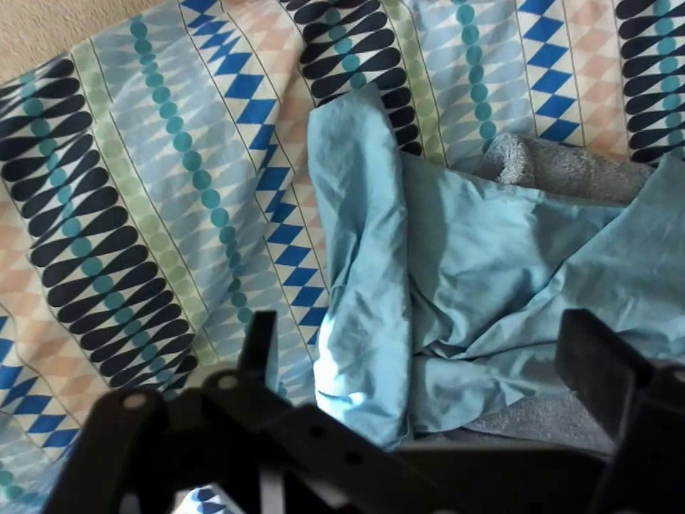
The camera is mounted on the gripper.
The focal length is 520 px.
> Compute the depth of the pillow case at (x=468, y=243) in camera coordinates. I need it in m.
0.529
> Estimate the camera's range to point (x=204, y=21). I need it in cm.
52.9
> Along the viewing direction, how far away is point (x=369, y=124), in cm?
47.7
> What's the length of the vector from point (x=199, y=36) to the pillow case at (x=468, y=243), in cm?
33.7
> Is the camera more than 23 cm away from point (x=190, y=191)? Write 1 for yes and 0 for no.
1
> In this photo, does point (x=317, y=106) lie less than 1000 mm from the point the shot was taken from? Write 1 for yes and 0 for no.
1
